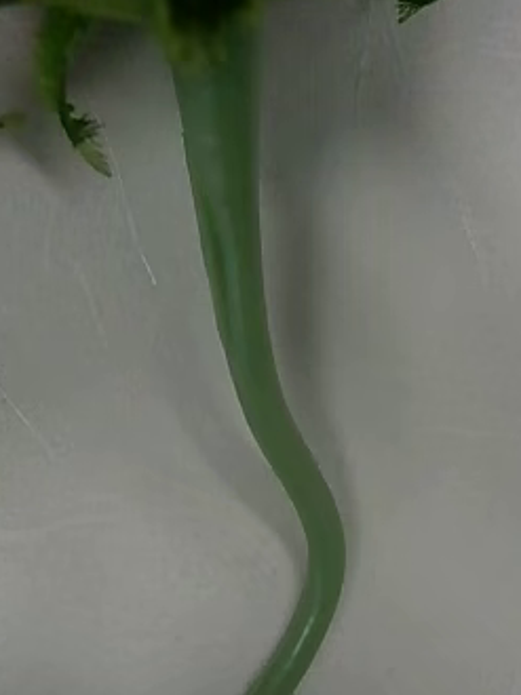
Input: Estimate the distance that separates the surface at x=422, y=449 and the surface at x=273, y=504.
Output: Around 0.019 meters.
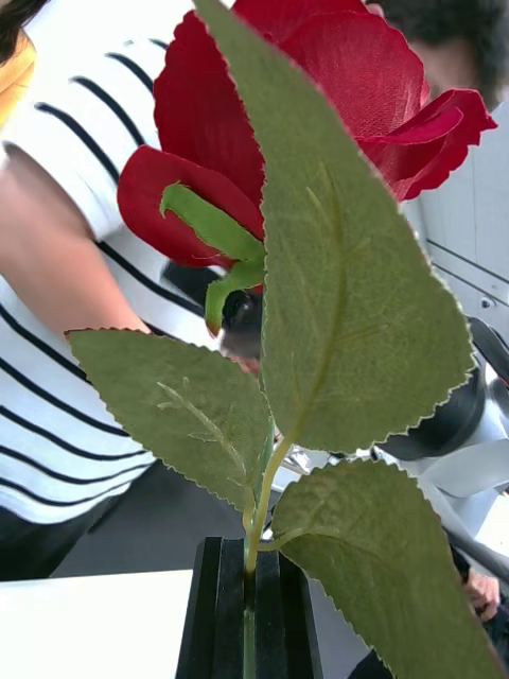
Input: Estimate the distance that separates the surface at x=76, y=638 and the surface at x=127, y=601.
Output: Around 0.123 meters.
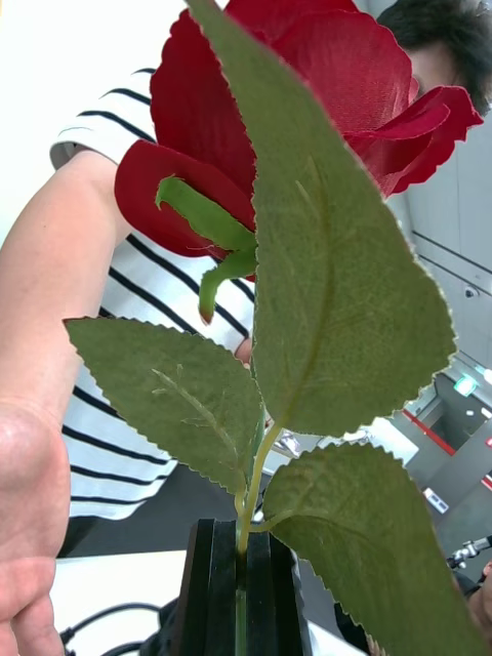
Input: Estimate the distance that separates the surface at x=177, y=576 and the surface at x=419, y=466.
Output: Around 4.796 meters.
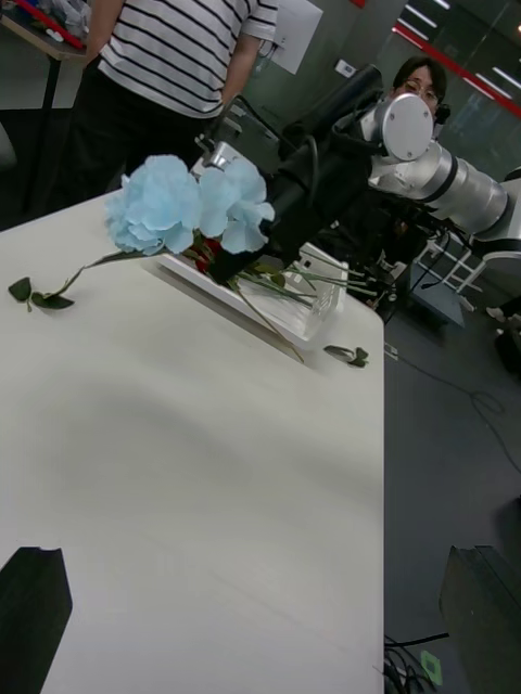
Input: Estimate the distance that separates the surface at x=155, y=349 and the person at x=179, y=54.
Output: Around 0.965 meters.
